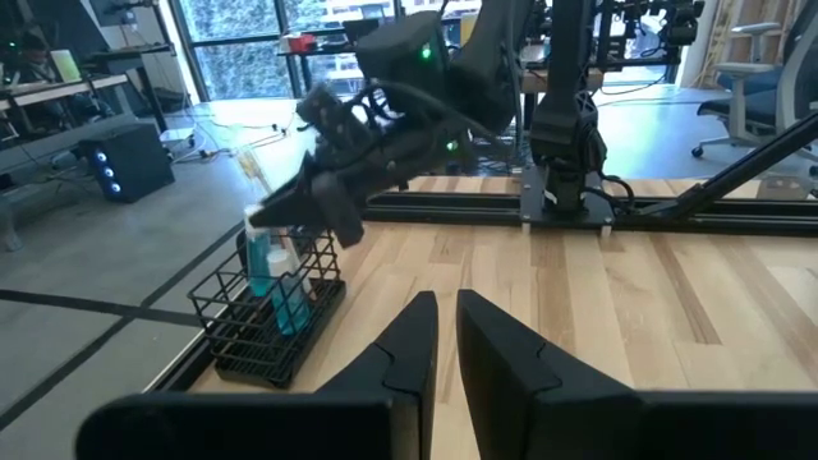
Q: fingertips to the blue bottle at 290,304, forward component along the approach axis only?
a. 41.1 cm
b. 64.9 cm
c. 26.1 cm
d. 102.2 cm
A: c
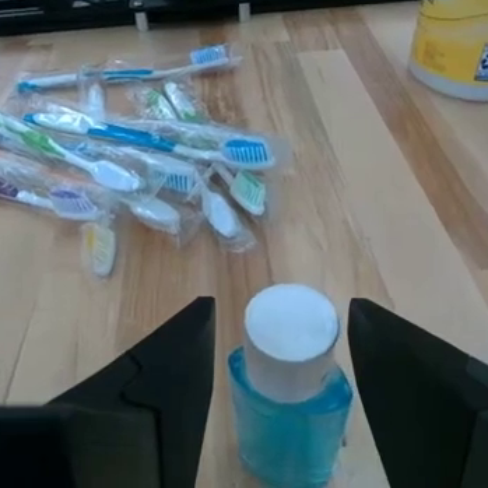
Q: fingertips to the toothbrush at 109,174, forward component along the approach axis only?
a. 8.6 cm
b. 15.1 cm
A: b
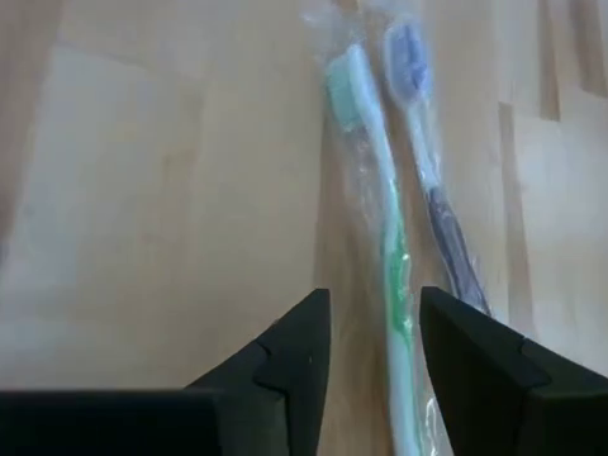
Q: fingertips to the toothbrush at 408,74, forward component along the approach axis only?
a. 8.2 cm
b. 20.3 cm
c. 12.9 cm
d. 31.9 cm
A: a
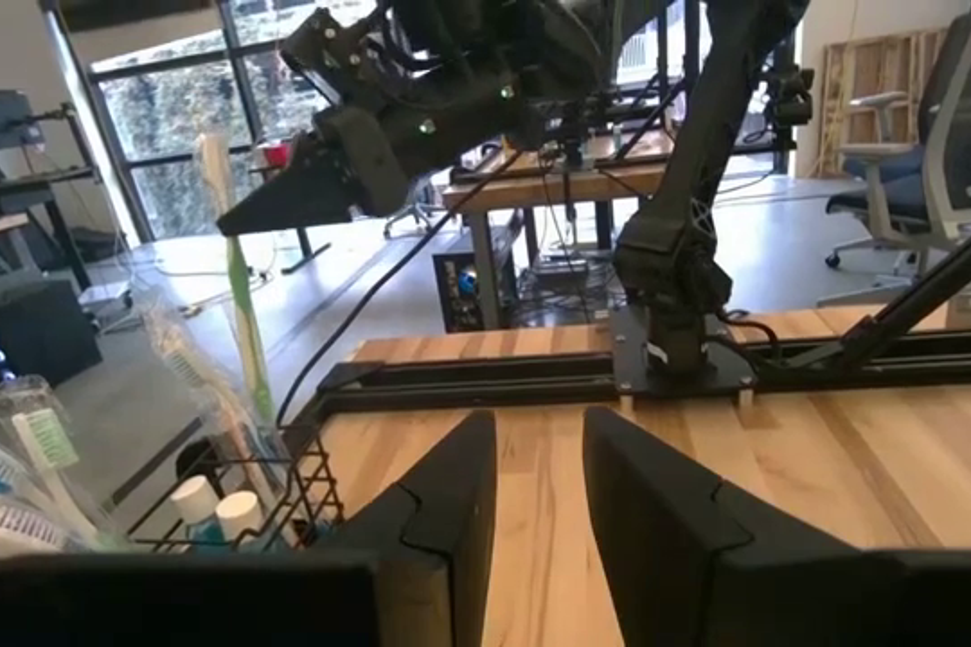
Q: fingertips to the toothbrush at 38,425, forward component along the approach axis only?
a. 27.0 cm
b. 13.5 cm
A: b
